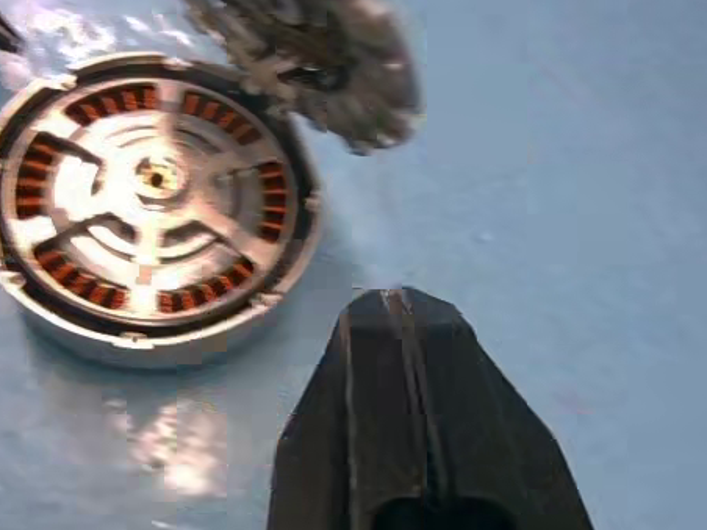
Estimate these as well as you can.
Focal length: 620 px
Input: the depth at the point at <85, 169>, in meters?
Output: 0.183 meters
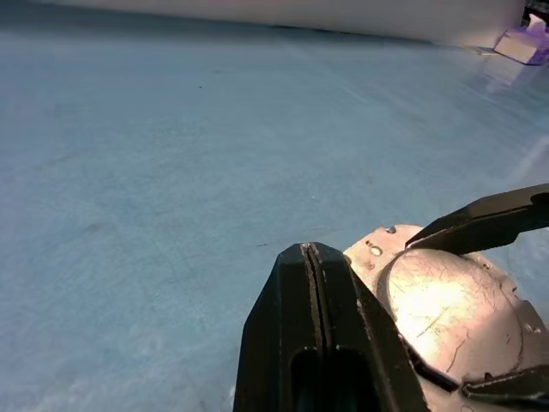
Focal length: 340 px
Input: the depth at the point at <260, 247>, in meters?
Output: 0.206 meters
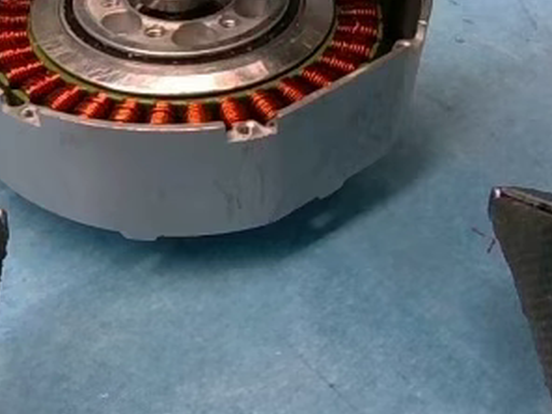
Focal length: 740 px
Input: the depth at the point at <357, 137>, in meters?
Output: 0.125 meters
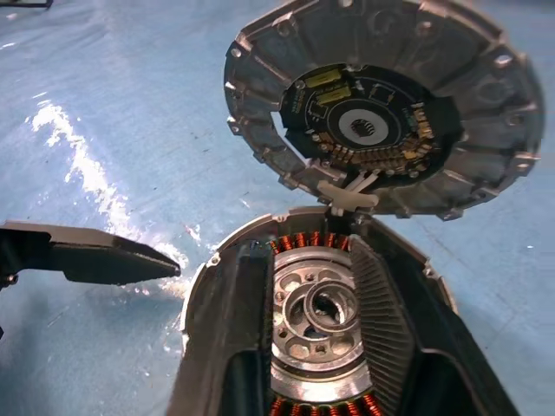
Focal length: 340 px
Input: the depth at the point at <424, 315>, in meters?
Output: 0.064 meters
